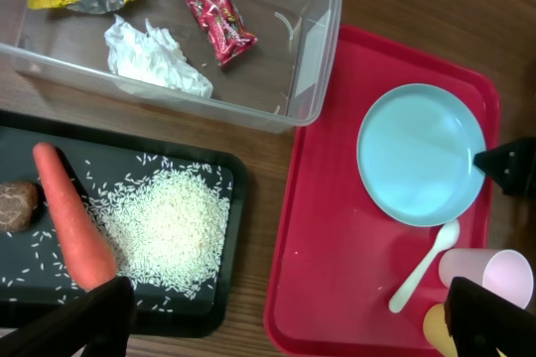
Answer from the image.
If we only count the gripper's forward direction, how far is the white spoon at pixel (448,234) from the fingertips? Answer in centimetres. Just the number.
28.7
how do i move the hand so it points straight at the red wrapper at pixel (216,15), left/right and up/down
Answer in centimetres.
left 8.4, up 7.9
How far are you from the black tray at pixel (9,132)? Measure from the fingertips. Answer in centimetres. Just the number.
36.1
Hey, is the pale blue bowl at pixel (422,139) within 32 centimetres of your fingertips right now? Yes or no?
No
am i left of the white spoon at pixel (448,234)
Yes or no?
Yes
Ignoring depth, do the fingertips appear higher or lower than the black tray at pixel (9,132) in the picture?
Lower
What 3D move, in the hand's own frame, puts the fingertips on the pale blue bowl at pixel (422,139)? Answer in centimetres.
right 17.6, down 7.2, forward 34.9
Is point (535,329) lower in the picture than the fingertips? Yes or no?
Yes
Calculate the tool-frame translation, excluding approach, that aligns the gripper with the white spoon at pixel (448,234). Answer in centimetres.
right 21.0, down 18.6
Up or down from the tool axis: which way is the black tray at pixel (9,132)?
down
